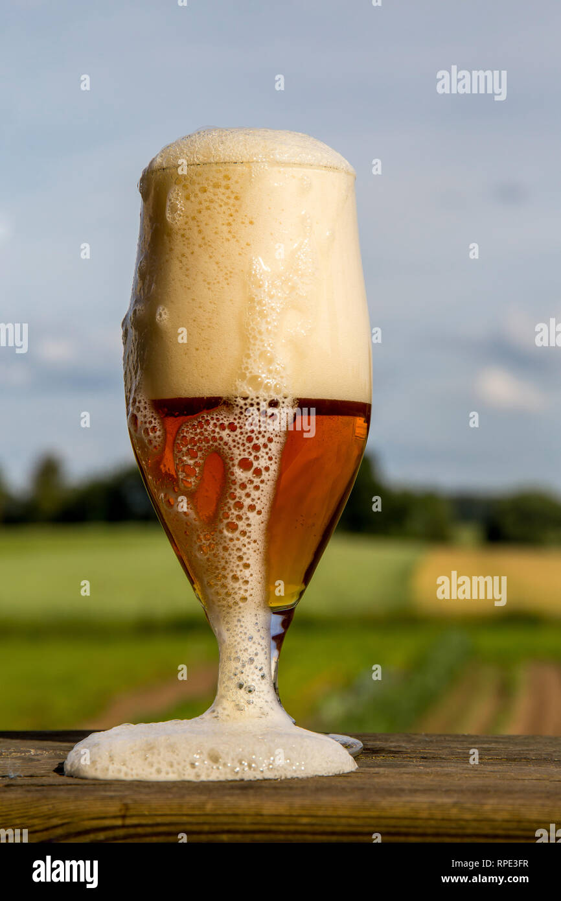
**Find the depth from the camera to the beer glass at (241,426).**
45.5 cm

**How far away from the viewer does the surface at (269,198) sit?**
46.6 cm

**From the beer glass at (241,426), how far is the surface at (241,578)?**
4.3 cm

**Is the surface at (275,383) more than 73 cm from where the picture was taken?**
No

